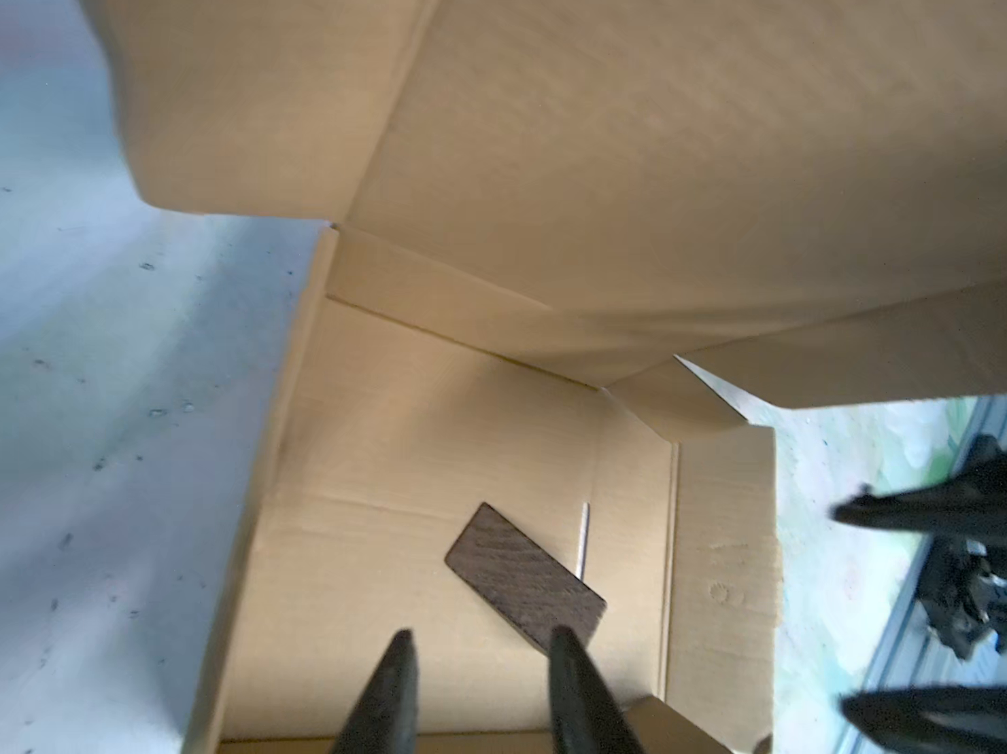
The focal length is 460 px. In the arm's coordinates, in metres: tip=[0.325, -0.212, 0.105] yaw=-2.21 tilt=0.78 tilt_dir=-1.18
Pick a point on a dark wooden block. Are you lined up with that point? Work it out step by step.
Dark wooden block: at (495, 557)
Spot straight below the gripper: (364, 569)
Gap right in the picture ≈ 0.056 m
Gap up in the picture ≈ 0.000 m
Picture right, in the arm's axes = (cos(yaw), sin(yaw)) = (cos(-2.21), sin(-2.21)) = (-0.597, -0.803)
Picture up, in the arm's axes = (-sin(yaw), cos(yaw)) = (0.803, -0.597)
Move = gap right · picture right + gap up · picture up = 0.056 · (-0.597, -0.803) + 0.000 · (0.803, -0.597) = (-0.033, -0.045) m
Goal = tip + move = (0.325, -0.212) + (-0.033, -0.045) = (0.292, -0.257) m
Distance to move = √((-0.033)² + (-0.045)²) = 0.056 m
Lined up (within 0.02 m)? 0.056 ≥ 0.02, so no
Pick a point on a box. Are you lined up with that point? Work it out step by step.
Box: at (790, 164)
Spot straight below the gripper: (364, 569)
Gap right in the picture ≈ 0.039 m
Gap up in the picture ≈ 0.084 m
Picture right, in the arm's axes = (cos(yaw), sin(yaw)) = (cos(-2.21), sin(-2.21)) = (-0.597, -0.803)
Picture up, in the arm's axes = (-sin(yaw), cos(yaw)) = (0.803, -0.597)
Move = gap right · picture right + gap up · picture up = 0.039 · (-0.597, -0.803) + 0.084 · (0.803, -0.597) = (0.044, -0.081) m
Goal = tip + move = (0.325, -0.212) + (0.044, -0.081) = (0.369, -0.293) m
Distance to move = √(0.044² + (-0.081)²) = 0.092 m
Lined up (within 0.02 m)? 0.092 ≥ 0.02, so no
